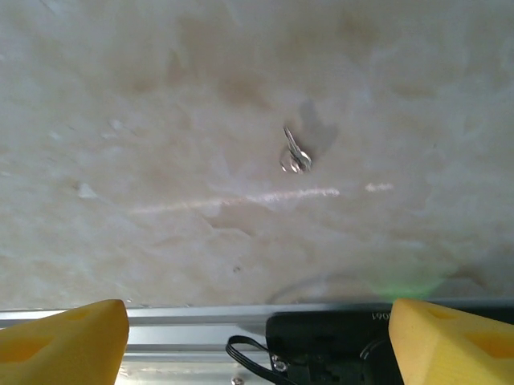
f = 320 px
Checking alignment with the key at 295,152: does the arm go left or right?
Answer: right
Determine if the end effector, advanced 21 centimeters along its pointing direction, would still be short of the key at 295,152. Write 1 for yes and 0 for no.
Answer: 0
